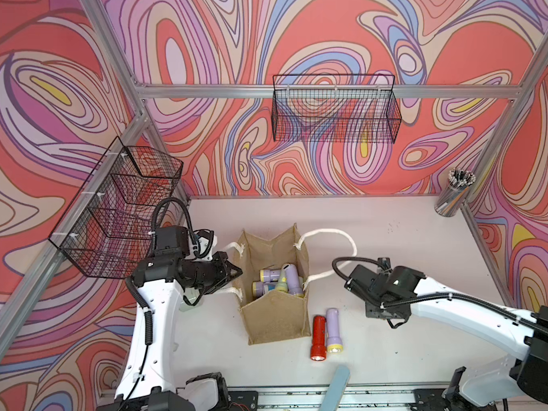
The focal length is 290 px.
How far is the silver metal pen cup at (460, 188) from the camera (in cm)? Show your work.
Real size ≈ 13.8 cm
Opposite edges: (456, 206), (463, 169)
Size in the image = sqrt((463 - 456)^2 + (206 - 169)^2) = 38 px
Depth = focal length * real size / size in the image = 290 * 13.8 / 38 = 105.3 cm
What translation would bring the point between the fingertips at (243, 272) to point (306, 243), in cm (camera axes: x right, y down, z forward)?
16.1, -7.1, 3.7
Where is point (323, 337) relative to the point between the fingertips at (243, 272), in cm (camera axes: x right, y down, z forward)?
21.1, 20.2, 8.8
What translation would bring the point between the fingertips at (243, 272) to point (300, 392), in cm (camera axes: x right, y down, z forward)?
14.7, 32.7, 3.0
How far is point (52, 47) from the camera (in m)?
0.644
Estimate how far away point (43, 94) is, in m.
0.614
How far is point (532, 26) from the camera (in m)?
0.798
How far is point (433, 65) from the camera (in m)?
0.880
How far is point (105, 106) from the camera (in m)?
0.800
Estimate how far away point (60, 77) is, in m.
0.658
